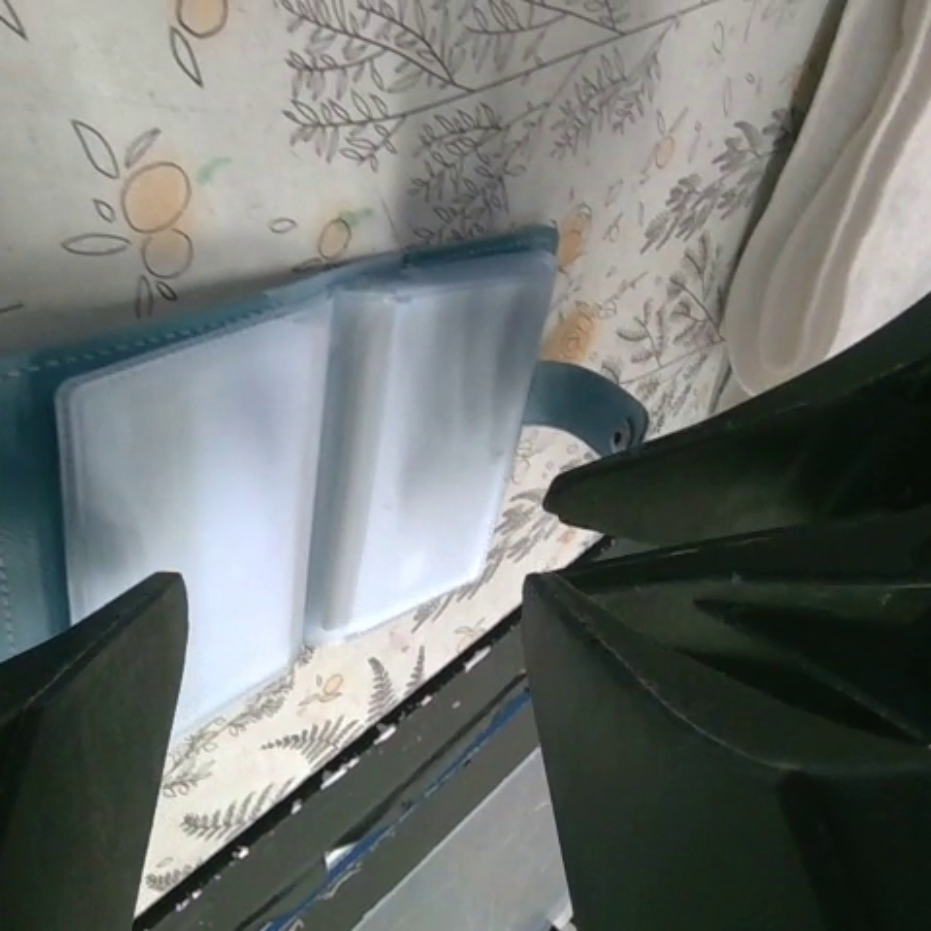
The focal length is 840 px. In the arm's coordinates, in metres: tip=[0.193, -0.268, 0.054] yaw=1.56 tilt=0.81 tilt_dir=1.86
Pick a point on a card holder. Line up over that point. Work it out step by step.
Card holder: at (258, 447)
Going straight down, the gripper lands at: (234, 491)
Offset right in the image ≈ 0.007 m
Offset up in the image ≈ 0.008 m
Image right, in the arm's axes = (cos(yaw), sin(yaw)) = (cos(1.56), sin(1.56)) = (0.011, 1.000)
Image up, in the arm's axes = (-sin(yaw), cos(yaw)) = (-1.000, 0.011)
Move = offset right × image right + offset up × image up = 0.007 × (0.011, 1.000) + 0.008 × (-1.000, 0.011) = (-0.008, 0.007) m
Target = tip + move = (0.193, -0.268) + (-0.008, 0.007) = (0.185, -0.261) m
Distance to move = √((-0.008)² + 0.007²) = 0.011 m
Lined up already (within 0.02 m)? 0.011 < 0.02, so yes
